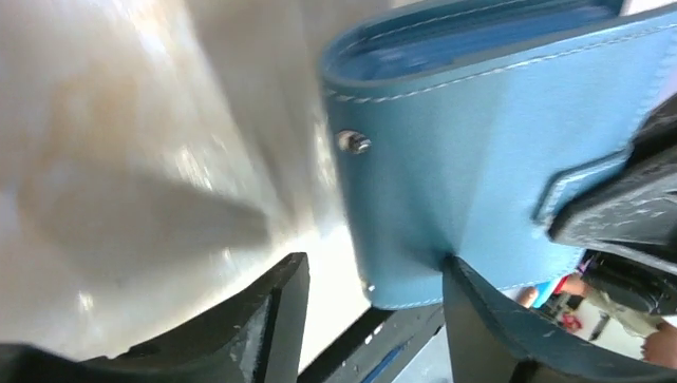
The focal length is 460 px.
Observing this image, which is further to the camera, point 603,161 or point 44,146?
point 603,161

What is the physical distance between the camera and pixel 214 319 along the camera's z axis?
9.2 centimetres

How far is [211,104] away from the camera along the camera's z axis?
0.106 meters

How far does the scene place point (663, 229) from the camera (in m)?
0.142

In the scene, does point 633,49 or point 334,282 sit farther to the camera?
point 334,282

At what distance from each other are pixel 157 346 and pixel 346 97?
0.056 meters

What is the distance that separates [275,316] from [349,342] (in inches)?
7.49

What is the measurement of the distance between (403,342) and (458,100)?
28.6 centimetres

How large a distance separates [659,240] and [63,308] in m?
0.176

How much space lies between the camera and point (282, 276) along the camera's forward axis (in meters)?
0.119

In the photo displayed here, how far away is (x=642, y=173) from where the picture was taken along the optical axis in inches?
4.93

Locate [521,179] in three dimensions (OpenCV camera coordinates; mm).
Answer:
(49, -3, 119)

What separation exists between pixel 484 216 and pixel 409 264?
2.7cm

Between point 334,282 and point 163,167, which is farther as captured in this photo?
point 334,282

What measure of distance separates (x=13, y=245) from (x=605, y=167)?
0.140m

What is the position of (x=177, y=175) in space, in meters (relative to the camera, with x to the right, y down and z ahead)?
(-0.037, -0.004, 0.109)

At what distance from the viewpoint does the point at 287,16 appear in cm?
10.7

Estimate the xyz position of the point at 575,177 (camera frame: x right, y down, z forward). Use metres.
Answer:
(0.065, -0.004, 0.121)

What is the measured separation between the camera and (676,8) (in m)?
0.089

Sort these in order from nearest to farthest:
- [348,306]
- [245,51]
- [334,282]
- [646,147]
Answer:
[245,51], [646,147], [334,282], [348,306]

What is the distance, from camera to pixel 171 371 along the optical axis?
0.054 m

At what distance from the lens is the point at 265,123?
121 mm

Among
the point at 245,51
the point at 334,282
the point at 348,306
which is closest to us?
the point at 245,51
